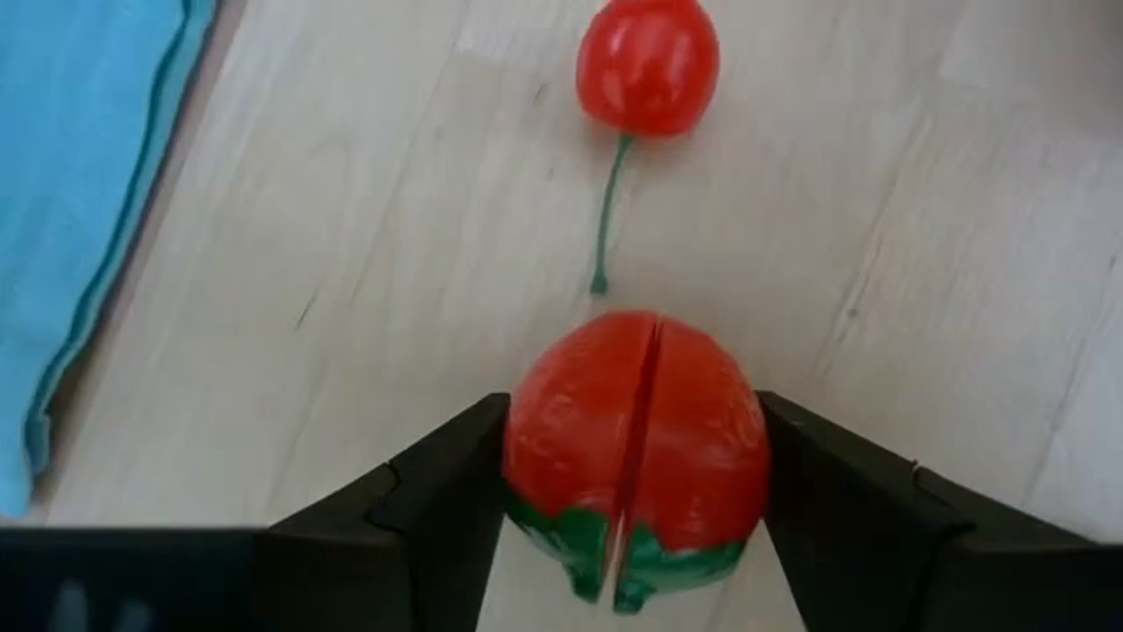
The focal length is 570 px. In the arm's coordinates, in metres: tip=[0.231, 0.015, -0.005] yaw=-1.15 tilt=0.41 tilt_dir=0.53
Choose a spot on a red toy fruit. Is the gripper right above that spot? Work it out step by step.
Red toy fruit: pixel (637, 457)
Spot straight below the gripper: (619, 421)
Offset right in the image: about 0.001 m
Offset up in the image: about -0.002 m
Image right, in the arm's axes = (cos(yaw), sin(yaw)) = (cos(-1.15), sin(-1.15)) = (0.408, -0.913)
Image up, in the arm's axes = (-sin(yaw), cos(yaw)) = (0.913, 0.408)
Move = offset right * image right + offset up * image up = 0.001 * (0.408, -0.913) + (-0.002) * (0.913, 0.408) = (-0.001, -0.002) m
New position = tip + move = (0.231, 0.015) + (-0.001, -0.002) = (0.230, 0.013) m
Length of the move = sqrt((-0.001)^2 + (-0.002)^2) = 0.002 m
Lined up (within 0.02 m)? 0.002 < 0.02, so yes
